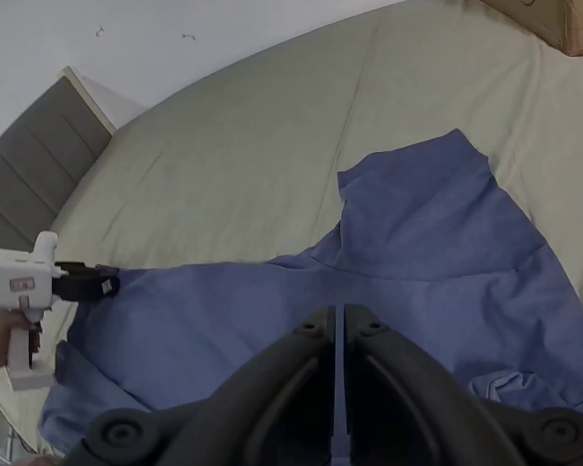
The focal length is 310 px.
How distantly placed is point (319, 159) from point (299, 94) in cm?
22.4

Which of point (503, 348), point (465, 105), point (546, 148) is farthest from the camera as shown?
point (465, 105)

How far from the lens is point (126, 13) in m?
0.829

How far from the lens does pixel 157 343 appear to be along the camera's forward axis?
33.4 centimetres

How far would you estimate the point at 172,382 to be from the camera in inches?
11.60

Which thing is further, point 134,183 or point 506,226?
point 134,183

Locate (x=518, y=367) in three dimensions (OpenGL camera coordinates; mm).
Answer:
(153, -103, -164)

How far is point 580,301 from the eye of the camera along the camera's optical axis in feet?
0.513

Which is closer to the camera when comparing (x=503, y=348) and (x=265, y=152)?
(x=503, y=348)

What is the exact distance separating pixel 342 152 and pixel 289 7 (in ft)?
2.434

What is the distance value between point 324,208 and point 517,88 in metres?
0.322

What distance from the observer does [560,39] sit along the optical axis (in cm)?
30.2

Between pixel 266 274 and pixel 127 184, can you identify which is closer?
pixel 266 274

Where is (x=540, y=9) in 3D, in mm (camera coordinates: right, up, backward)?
(441, 390, -316)

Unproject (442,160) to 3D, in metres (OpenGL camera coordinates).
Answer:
(0.164, 0.076, -0.297)

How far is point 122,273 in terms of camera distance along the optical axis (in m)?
0.456

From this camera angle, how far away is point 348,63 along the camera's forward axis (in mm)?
556

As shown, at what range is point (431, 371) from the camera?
0.066 metres

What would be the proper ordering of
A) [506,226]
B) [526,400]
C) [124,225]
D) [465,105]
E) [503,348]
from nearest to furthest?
1. [526,400]
2. [503,348]
3. [506,226]
4. [465,105]
5. [124,225]

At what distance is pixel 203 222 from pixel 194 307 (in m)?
0.141

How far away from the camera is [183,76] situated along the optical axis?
1.037 meters

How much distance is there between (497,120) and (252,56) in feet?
2.810

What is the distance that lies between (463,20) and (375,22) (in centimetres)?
25.8
